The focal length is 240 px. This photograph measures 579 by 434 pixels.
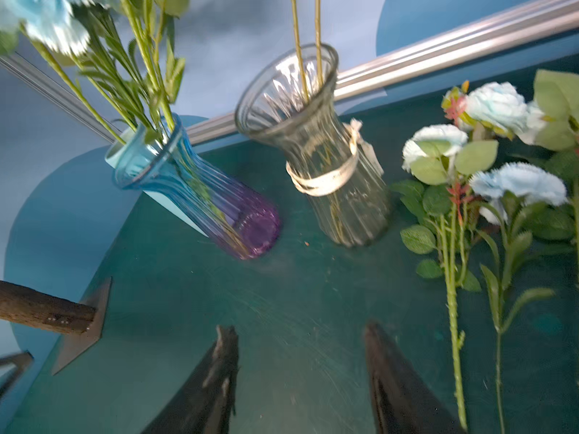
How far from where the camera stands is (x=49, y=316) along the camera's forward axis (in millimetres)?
513

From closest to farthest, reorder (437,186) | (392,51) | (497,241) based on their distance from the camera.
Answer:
(497,241) → (437,186) → (392,51)

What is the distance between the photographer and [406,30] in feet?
1.051

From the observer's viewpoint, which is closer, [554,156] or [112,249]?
[554,156]

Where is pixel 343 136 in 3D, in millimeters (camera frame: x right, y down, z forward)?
(53, -73, 231)

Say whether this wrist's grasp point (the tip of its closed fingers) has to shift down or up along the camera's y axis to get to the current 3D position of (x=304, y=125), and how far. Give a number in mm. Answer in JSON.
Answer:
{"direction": "up", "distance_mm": 115}

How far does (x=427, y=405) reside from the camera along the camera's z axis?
0.062m

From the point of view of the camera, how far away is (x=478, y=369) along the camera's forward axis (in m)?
0.222

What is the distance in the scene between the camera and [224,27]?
0.399 metres

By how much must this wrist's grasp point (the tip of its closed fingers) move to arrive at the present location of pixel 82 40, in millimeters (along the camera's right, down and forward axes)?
(-132, -149, 53)

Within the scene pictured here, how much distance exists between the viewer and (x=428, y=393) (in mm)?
65

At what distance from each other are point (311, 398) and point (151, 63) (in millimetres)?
375

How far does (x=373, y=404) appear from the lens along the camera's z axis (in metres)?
0.088

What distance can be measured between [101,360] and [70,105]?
0.629m

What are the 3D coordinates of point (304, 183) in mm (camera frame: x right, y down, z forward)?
(16, -33, 248)

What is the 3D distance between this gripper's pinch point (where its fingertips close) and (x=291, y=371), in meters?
0.241

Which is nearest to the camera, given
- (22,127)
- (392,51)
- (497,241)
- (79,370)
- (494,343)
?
(494,343)

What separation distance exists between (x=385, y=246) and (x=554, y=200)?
0.535 feet

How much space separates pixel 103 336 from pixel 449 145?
686 mm

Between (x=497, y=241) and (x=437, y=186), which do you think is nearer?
(x=497, y=241)

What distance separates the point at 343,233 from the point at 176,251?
392 mm

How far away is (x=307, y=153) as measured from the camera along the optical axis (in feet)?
0.719

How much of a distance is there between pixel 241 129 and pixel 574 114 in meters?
0.316

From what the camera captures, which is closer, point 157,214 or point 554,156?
point 554,156

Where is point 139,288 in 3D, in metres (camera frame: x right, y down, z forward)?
(-0.321, 0.142, 0.538)

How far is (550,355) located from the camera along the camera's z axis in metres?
0.203

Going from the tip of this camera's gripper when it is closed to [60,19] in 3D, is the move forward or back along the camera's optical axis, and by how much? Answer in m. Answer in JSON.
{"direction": "forward", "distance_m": 0.045}
